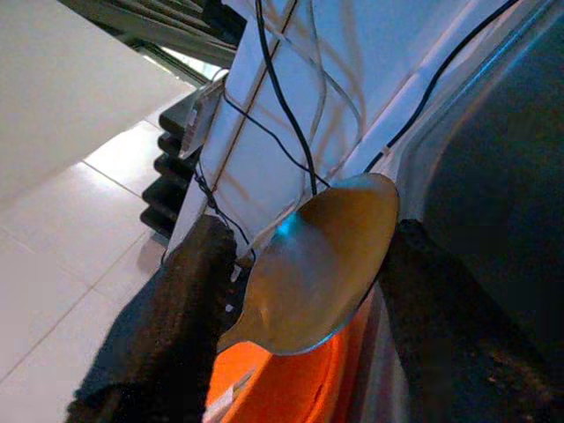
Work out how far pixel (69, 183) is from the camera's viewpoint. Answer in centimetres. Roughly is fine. Depth: 97 centimetres.
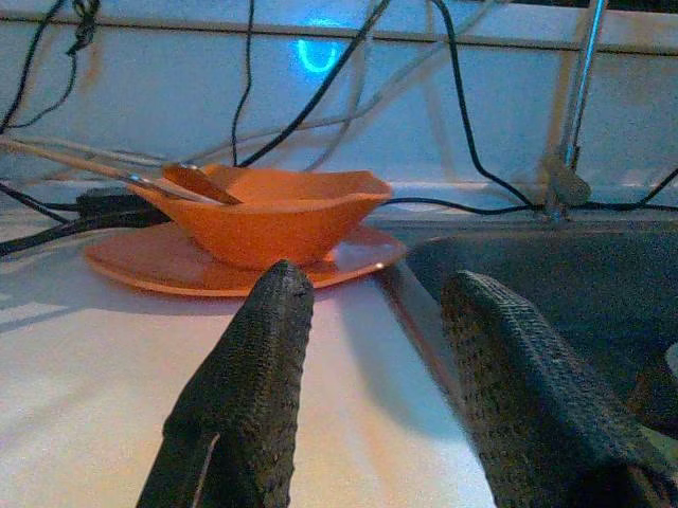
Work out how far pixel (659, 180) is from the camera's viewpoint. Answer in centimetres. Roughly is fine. Depth: 58 centimetres.
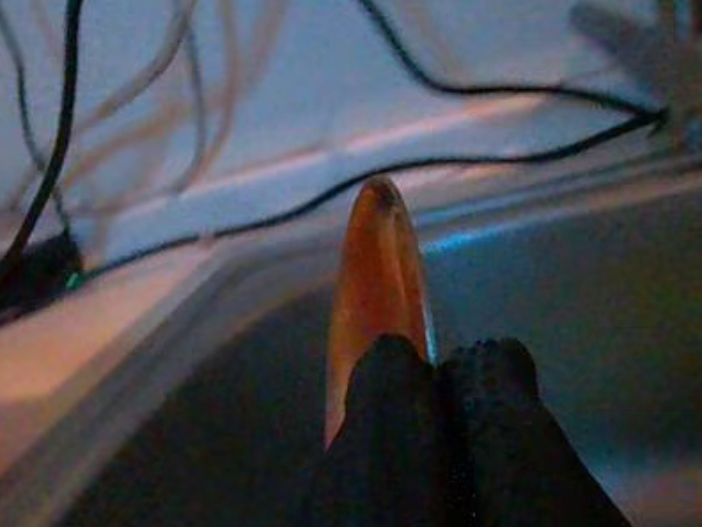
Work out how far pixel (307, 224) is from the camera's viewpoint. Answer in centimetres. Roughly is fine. Depth: 43 centimetres.
